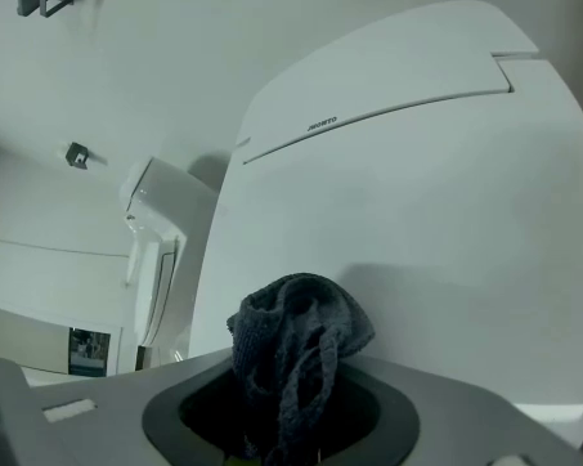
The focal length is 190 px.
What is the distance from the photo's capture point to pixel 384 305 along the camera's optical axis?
10.4 cm

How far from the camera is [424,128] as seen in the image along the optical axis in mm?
116

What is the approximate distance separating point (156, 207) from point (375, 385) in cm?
73.1

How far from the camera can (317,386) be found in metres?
0.065

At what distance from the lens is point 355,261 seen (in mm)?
124

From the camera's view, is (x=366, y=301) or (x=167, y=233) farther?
(x=167, y=233)

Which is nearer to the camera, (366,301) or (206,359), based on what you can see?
(206,359)

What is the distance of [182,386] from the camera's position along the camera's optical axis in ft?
0.168

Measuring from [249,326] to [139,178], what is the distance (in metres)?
0.708

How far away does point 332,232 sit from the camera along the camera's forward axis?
0.468ft

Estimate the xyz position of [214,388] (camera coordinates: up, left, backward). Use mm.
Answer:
(-60, 30, -58)

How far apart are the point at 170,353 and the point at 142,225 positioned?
44.76 inches

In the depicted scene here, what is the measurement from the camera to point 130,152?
82.7 cm

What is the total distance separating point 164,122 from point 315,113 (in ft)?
2.338

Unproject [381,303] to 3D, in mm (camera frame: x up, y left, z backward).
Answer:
(-41, -54, -105)

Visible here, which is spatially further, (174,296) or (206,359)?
(174,296)

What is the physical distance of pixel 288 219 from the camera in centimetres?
17.6

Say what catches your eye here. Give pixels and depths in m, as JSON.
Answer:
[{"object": "bunched dark blue-grey cloth", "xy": [297, 345], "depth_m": 0.074}]
